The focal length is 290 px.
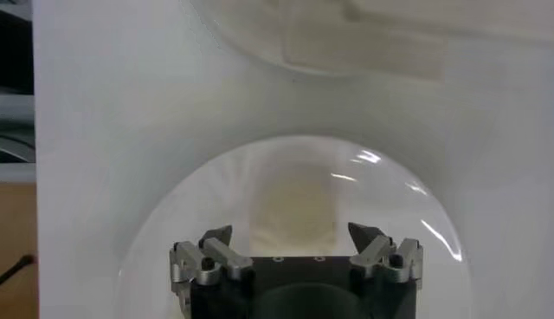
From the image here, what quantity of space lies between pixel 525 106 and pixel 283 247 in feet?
0.935

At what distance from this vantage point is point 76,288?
243 millimetres

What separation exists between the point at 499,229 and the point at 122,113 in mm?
381

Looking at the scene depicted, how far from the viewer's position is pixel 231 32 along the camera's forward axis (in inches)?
10.08

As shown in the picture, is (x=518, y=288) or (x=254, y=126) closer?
(x=254, y=126)

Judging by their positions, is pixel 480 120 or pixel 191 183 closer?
pixel 191 183

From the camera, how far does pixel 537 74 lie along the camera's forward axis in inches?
11.47

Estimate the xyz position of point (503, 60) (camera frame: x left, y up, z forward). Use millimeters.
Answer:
(-228, 106, 287)

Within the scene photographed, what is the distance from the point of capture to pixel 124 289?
0.735 feet

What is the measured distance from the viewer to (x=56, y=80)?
0.240 metres

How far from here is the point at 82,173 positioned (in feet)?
0.796

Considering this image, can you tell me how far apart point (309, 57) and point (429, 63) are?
121mm

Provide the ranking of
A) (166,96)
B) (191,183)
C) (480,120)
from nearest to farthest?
(191,183)
(166,96)
(480,120)

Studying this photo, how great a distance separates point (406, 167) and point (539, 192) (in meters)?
0.150

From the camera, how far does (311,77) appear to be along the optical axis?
0.266 m

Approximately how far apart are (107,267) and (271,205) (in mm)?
152

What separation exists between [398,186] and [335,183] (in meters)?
0.057

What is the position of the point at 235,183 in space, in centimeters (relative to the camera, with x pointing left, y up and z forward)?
(3.6, -1.5, 23.8)

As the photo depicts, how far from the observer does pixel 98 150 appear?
0.244 meters

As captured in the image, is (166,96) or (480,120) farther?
(480,120)

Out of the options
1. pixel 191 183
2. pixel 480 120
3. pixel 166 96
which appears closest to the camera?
pixel 191 183

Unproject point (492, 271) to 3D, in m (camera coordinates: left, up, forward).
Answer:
(-0.218, -0.110, 0.290)

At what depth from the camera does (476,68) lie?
11.19 inches
